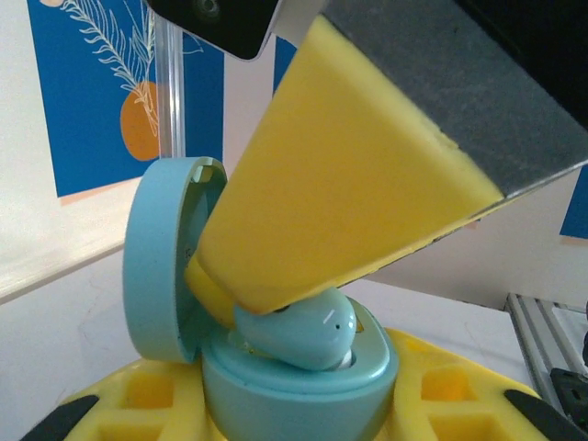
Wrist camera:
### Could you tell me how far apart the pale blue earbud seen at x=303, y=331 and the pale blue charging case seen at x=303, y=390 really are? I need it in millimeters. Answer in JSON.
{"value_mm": 9}

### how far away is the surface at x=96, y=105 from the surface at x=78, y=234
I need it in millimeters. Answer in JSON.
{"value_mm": 232}

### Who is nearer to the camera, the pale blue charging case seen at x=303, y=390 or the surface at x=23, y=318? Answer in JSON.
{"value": "pale blue charging case seen at x=303, y=390"}

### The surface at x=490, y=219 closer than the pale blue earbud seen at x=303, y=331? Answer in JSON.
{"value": false}

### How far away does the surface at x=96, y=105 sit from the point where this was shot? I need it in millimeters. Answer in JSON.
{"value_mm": 631}

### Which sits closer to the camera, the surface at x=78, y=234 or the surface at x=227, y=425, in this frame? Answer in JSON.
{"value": "surface at x=227, y=425"}

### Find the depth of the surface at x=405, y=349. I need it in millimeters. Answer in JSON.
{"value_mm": 76}

